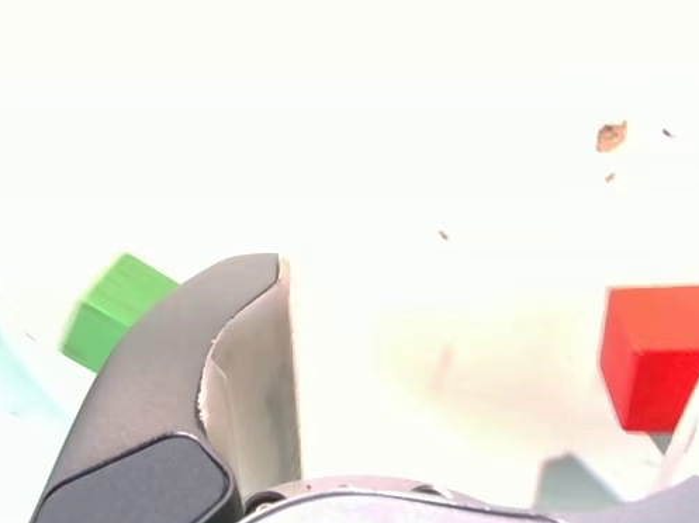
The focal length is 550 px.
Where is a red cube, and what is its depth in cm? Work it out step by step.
Position in the image: (665, 332)
Edge pixels: (670, 287), (670, 432)
Size in the image = 432 − 287 = 145 px
True size ≈ 5.3 cm
Depth = focal length × true size ÷ size in the image = 550 × 5.3 ÷ 145 = 20.1 cm
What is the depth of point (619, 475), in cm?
27.0
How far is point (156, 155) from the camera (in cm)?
22.4
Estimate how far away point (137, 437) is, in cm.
7.4
